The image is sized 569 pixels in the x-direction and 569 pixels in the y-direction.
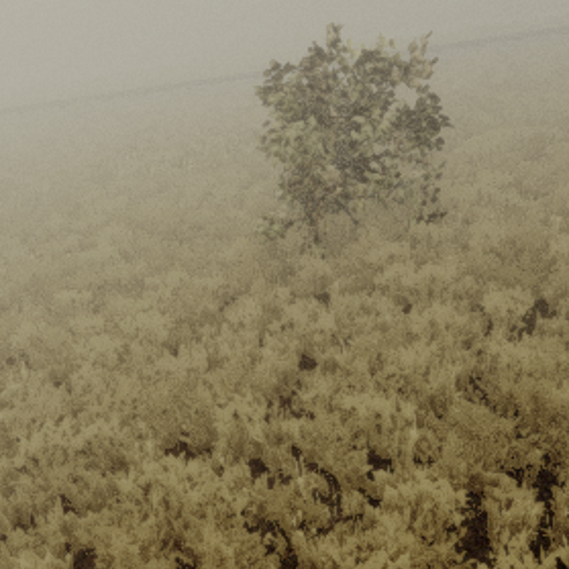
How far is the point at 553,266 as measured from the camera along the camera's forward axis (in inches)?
325

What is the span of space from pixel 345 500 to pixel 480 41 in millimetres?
33749

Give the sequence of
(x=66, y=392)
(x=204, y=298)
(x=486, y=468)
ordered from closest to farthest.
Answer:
(x=486, y=468) → (x=66, y=392) → (x=204, y=298)

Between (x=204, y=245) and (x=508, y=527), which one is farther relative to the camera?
(x=204, y=245)

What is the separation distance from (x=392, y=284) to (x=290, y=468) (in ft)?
11.2

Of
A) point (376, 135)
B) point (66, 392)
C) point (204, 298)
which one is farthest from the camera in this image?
point (376, 135)

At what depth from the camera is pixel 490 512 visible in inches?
189

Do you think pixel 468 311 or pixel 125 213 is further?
pixel 125 213

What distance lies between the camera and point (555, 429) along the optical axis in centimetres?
566

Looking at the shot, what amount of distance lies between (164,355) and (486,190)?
6.56 meters

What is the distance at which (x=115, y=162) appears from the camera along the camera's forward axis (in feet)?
56.5

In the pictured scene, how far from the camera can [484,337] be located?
700 cm

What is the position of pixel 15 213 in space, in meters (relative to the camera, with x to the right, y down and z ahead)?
(-5.65, -1.51, 13.33)

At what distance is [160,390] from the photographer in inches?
234

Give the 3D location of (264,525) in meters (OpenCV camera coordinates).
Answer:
(-0.18, 1.93, 5.27)

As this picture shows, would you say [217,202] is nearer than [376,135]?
No

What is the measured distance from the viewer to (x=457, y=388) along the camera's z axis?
6.61 metres

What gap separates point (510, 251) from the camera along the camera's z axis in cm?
890

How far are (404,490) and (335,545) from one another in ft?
2.30

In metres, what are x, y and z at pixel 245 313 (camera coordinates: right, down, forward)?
(-0.50, 0.34, 8.01)

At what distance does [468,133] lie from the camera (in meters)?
16.5
